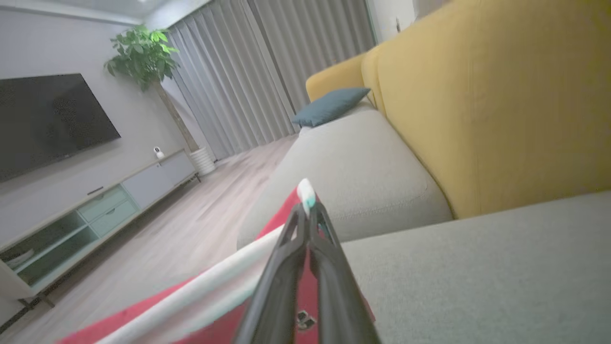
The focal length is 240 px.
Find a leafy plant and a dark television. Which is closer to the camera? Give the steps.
Leafy plant: pixel (142, 57), depth: about 277.2 cm
Dark television: pixel (48, 119), depth: about 194.4 cm
Depths: 194.4 < 277.2
Closer: dark television
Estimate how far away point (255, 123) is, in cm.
382.1
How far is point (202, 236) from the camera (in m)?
1.594
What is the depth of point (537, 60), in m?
0.314
